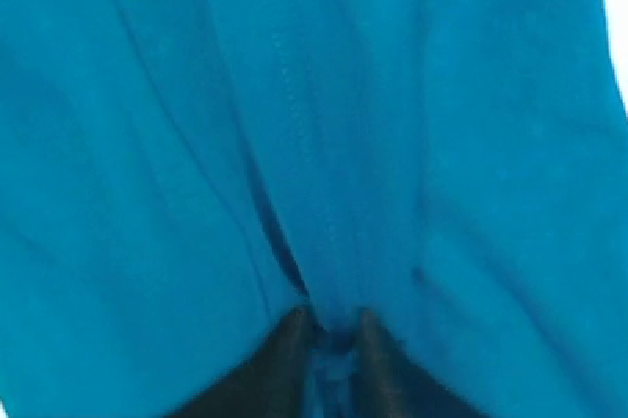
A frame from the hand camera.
The long teal-blue cloth t-shirt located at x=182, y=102 closer than 0.044 m to the fingertips? Write 1 for yes and 0 for no.
0
